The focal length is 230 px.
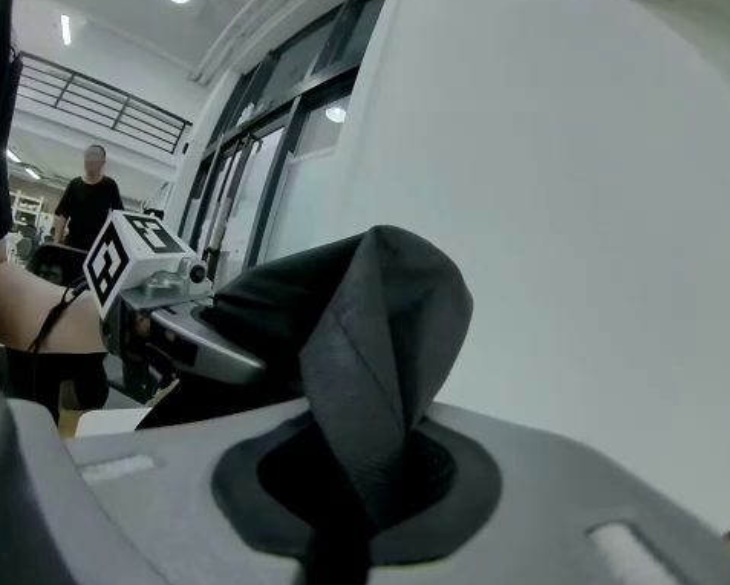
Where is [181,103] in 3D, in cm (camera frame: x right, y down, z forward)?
(-349.6, -357.8, 285.1)

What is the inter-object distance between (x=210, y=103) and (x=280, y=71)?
1447 mm

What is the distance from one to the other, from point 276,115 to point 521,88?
2.033 m

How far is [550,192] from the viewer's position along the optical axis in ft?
1.343

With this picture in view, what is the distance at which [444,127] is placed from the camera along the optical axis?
560 mm

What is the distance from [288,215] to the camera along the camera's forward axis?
1436 mm

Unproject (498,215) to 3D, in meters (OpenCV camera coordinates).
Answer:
(0.305, -0.173, 0.473)

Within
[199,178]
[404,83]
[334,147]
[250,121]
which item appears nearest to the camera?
[404,83]

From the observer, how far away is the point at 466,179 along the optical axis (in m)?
0.519

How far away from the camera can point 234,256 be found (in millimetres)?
1707

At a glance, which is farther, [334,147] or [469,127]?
[334,147]

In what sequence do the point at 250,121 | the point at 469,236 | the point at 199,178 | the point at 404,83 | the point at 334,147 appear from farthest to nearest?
the point at 199,178, the point at 250,121, the point at 334,147, the point at 404,83, the point at 469,236

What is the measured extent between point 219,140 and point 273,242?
223.0 cm

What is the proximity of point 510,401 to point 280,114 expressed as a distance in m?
2.420

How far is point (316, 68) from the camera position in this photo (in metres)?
1.485

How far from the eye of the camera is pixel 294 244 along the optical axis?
1353 millimetres

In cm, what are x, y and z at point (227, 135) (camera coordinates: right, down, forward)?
(-167.6, -190.4, 220.2)

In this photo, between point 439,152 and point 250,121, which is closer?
point 439,152

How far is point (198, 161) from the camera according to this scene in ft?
9.035

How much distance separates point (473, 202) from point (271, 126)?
2.085 metres

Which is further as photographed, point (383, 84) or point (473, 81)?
point (383, 84)

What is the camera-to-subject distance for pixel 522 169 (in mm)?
445

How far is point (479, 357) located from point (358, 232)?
0.463 meters
